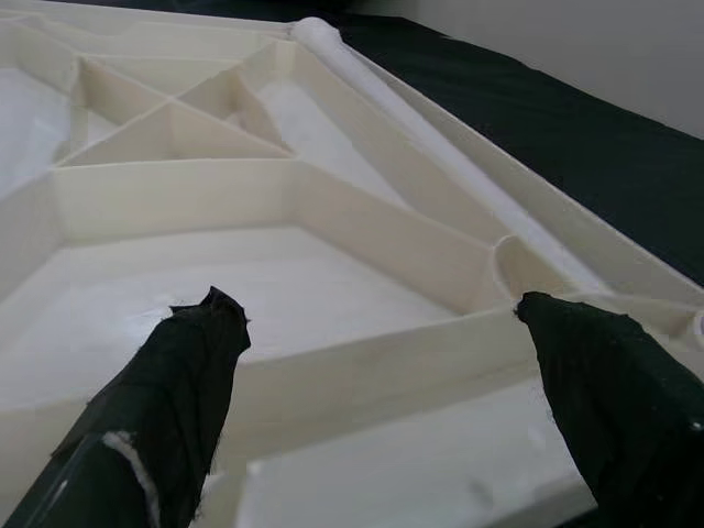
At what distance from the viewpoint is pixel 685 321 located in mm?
165

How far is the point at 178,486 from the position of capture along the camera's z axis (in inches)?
2.61

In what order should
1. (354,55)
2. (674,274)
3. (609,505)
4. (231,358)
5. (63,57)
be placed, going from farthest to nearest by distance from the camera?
(354,55) > (63,57) > (674,274) > (231,358) > (609,505)

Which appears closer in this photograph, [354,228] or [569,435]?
[569,435]

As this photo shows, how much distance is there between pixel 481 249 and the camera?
0.184m

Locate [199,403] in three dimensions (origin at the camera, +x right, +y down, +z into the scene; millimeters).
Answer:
(-26, 23, 74)

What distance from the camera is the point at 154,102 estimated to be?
0.819 feet

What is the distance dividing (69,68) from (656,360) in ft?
1.146

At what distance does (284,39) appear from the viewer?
0.432 metres

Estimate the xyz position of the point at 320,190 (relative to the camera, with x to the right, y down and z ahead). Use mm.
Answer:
(-17, -35, 212)

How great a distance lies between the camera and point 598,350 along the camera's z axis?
0.241 ft

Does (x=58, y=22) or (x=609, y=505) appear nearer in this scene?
(x=609, y=505)

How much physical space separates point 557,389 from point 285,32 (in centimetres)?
46.1

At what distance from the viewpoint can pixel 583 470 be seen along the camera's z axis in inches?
3.00

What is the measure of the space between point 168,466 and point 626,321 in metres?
0.078

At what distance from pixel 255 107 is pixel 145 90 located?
68 mm

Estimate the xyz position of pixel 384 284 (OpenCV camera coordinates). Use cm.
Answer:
(1.2, 0.9, 19.4)

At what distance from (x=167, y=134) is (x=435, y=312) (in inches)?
6.79

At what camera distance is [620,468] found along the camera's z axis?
0.068 meters

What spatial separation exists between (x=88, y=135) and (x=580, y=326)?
0.270 meters

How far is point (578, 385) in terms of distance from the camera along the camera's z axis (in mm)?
80

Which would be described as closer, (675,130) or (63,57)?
(63,57)

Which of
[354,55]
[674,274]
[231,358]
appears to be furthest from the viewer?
[354,55]
